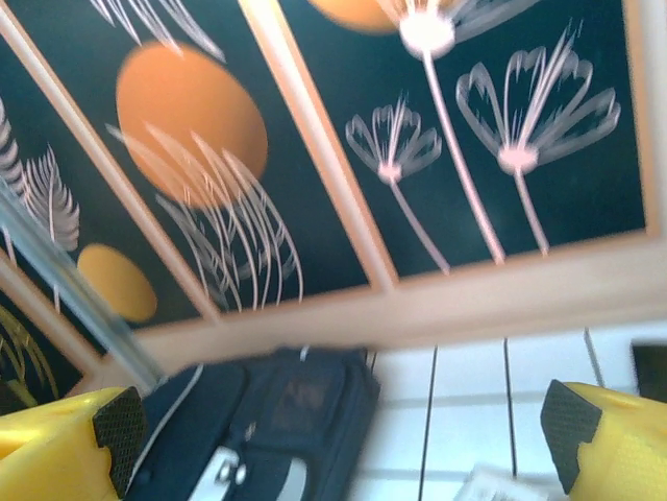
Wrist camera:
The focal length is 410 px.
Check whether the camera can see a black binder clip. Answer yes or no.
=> no
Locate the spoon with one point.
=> not in frame
